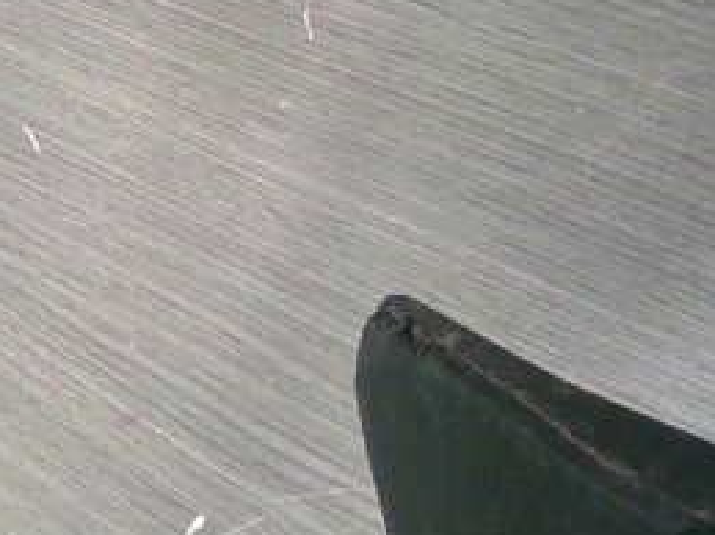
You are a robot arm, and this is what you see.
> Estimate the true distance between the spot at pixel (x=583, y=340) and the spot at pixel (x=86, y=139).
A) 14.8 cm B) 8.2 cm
A
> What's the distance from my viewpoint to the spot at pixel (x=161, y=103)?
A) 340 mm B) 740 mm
A
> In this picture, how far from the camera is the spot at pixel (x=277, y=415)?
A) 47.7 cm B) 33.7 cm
B
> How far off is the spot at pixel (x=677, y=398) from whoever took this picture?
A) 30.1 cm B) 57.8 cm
A
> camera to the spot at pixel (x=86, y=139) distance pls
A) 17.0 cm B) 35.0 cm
B
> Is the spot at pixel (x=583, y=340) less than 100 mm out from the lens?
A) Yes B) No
B
